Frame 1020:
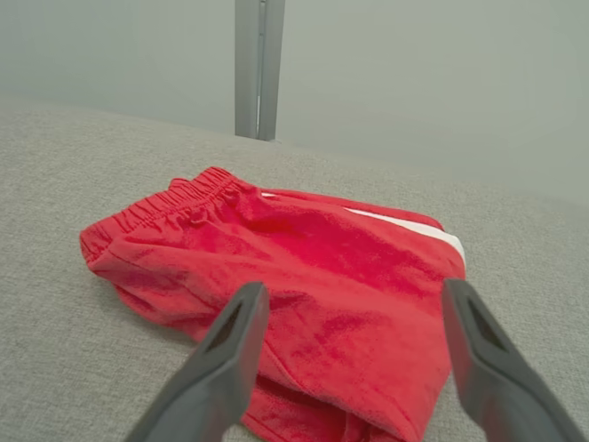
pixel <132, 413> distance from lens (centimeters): 19.3
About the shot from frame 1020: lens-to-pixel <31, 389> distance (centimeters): 19.8
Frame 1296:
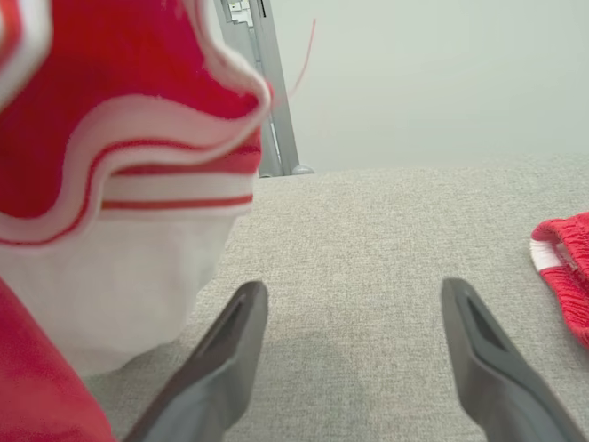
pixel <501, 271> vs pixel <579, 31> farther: pixel <579, 31>
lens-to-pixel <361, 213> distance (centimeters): 31.6
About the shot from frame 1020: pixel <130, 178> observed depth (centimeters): 35.3
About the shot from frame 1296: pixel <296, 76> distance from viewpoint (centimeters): 62.6
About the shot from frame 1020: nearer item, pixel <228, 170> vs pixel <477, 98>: pixel <228, 170>
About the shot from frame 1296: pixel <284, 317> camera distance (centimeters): 23.5
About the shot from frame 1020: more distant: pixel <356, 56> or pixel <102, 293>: pixel <356, 56>
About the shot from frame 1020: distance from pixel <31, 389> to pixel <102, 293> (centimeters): 6.1
